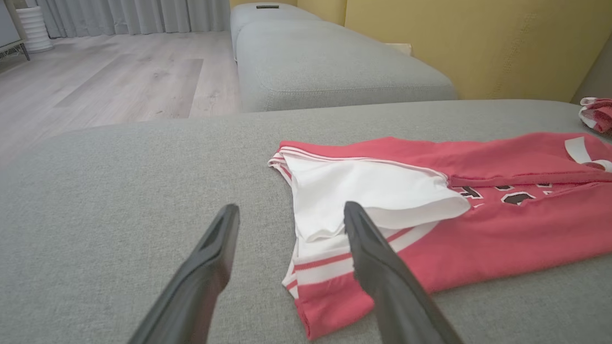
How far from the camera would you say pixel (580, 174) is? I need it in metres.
About 0.277 m.
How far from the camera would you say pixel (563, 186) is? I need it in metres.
About 0.278 m.
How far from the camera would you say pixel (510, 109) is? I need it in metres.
About 0.483 m.
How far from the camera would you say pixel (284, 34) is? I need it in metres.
About 1.047 m.
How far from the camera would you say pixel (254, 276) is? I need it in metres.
About 0.187 m.
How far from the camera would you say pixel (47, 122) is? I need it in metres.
About 1.175 m.
